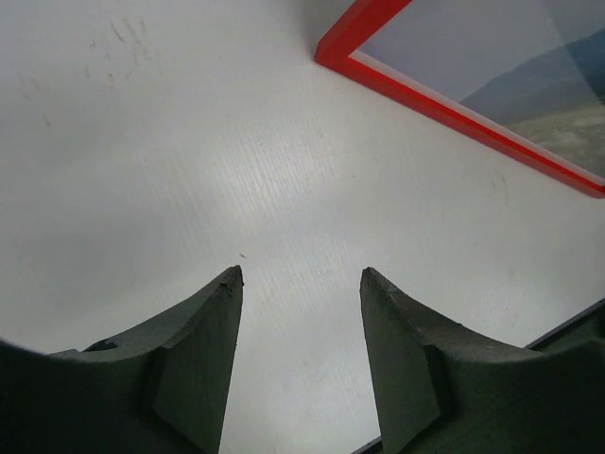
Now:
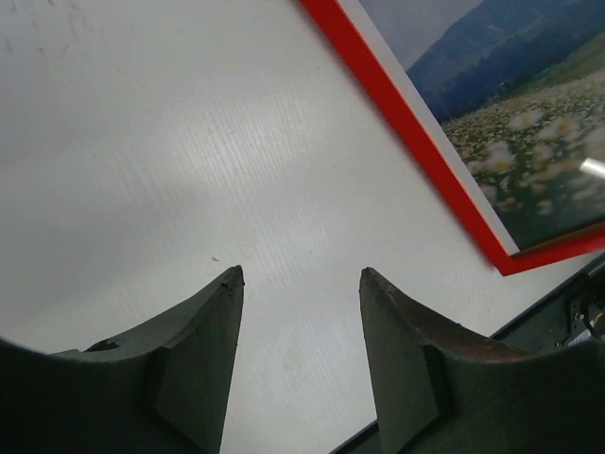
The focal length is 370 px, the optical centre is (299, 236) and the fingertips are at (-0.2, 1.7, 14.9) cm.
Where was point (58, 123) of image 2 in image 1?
[116, 133]
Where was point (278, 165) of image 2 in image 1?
[301, 173]
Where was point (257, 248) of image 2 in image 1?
[281, 248]
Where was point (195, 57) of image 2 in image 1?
[232, 79]
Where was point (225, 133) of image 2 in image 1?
[255, 144]
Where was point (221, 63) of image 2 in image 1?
[254, 85]
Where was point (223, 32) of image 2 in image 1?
[257, 59]
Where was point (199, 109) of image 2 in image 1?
[234, 123]
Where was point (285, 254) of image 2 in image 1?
[306, 256]
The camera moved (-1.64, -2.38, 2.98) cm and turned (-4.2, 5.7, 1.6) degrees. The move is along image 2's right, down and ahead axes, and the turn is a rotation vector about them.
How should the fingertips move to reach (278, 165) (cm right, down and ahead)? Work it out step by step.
In image 1: (301, 173)
Lens distortion: small
With the camera's turn undone = (301, 173) rotated by (4.2, -5.7, -1.6) degrees = (262, 145)
Disparity in y = 145 - 165 = -20 px
Pixels from centre = 145 - 236 = -91 px
Depth = (focal length · move down - pixels from centre · move ahead) / disparity = (370 · (-2.38) - (-91) · 2.98) / (-20) = (-880.6 - (-271.18)) / (-20) = -609.42 / (-20) = 30.5 cm
Right of the camera = (x - centre x) · depth / focal length = (278 - 299) · 30.5 / 370 = -1.7 cm
Down from the camera = (y - centre y) · depth / focal length = (165 - 236) · 30.5 / 370 = -5.9 cm
From the fingertips = (right, down, depth) - fingertips = (-1.7, -5.9, 30.5) - (-0.2, 1.7, 14.9) = (-1.5, -7.6, 15.6) cm
If I closed now, would that point be between the fingertips? no
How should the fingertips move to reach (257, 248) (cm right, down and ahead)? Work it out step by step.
In image 1: (281, 248)
Lens distortion: small
With the camera's turn undone = (281, 248) rotated by (4.2, -5.7, -1.6) degrees = (244, 222)
Disparity in y = 222 - 248 = -26 px
Pixels from centre = 222 - 236 = -14 px
Depth = (focal length · move down - pixels from centre · move ahead) / disparity = (370 · (-2.38) - (-14) · 2.98) / (-26) = (-880.6 - (-41.72)) / (-26) = -838.88 / (-26) = 32.3 cm
Right of the camera = (x - centre x) · depth / focal length = (257 - 299) · 32.3 / 370 = -3.7 cm
Down from the camera = (y - centre y) · depth / focal length = (248 - 236) · 32.3 / 370 = 1.0 cm
From the fingertips = (right, down, depth) - fingertips = (-3.7, 1.0, 32.3) - (-0.2, 1.7, 14.9) = (-3.5, -0.7, 17.4) cm
If I closed now, would that point be between the fingertips? no
